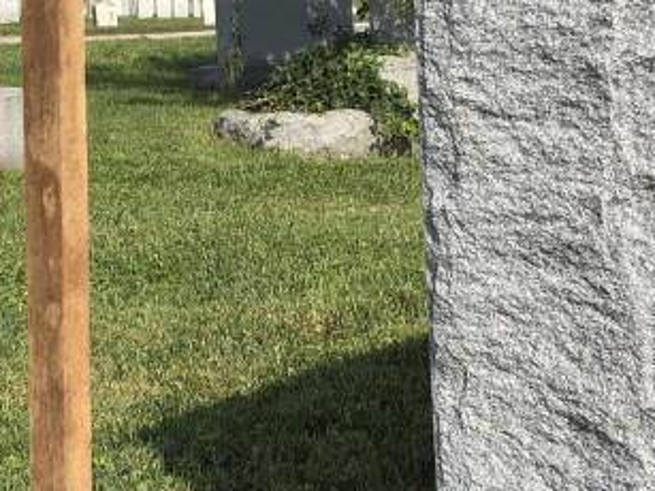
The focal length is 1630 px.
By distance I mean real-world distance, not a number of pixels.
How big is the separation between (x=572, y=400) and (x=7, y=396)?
2.71 meters

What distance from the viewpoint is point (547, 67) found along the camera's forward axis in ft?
7.82

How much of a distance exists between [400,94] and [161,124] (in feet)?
6.55

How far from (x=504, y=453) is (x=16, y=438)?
2.16m

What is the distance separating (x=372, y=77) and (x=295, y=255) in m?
4.38

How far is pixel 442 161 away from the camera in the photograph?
2.52 m

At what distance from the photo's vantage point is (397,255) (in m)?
7.07

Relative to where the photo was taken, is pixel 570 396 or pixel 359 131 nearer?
pixel 570 396

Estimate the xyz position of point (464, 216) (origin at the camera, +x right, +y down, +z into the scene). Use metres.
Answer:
(0.21, -0.04, 2.50)

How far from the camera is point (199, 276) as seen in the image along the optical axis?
6530mm

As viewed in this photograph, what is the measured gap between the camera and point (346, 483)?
13.4ft

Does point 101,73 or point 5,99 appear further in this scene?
point 101,73

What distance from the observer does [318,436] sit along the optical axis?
445 cm

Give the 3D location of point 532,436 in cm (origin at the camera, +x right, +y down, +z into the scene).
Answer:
(31, 29, 249)

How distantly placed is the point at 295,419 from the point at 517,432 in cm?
215

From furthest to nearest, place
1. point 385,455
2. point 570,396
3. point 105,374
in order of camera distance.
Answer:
point 105,374
point 385,455
point 570,396

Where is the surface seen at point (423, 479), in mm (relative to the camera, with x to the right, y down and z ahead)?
(240, 588, 4127)

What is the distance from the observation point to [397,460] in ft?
14.0

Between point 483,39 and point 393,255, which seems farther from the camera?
point 393,255

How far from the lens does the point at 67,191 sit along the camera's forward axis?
1.81 metres

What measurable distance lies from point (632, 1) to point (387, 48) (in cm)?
947

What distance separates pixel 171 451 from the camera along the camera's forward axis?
14.1 ft

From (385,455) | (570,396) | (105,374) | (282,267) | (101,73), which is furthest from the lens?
(101,73)
